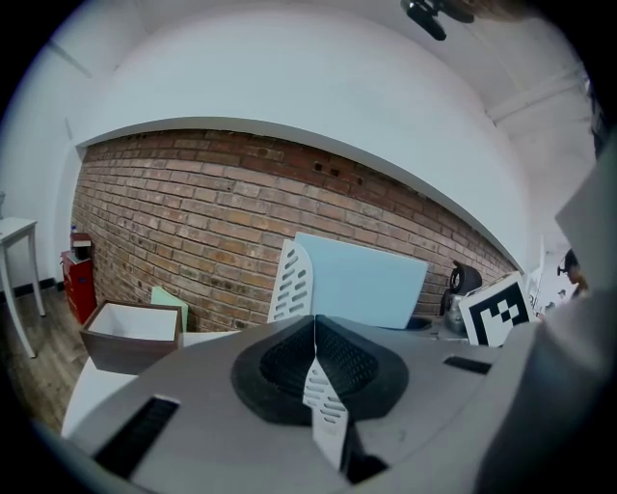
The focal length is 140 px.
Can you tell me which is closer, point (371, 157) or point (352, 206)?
point (371, 157)

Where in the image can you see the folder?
(362, 285)

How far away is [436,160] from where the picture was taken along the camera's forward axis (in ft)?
1.555

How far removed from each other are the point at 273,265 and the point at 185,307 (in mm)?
440

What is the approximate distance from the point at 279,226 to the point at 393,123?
63.5 centimetres

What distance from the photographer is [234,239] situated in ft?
1.800

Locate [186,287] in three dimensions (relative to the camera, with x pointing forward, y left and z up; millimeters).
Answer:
(532, 572, -192)

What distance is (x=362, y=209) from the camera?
602 mm

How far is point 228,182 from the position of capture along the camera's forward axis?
0.528m

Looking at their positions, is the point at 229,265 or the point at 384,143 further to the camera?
the point at 229,265

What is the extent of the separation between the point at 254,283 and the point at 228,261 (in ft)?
0.458

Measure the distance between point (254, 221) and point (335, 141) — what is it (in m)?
0.422

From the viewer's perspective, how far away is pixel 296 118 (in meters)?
0.403

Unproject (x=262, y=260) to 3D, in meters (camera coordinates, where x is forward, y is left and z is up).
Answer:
(0.568, 0.196, -0.064)

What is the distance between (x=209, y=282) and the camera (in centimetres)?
54.6

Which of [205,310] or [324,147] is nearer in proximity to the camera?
[324,147]

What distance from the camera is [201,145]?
492 millimetres

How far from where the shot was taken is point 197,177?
506 mm
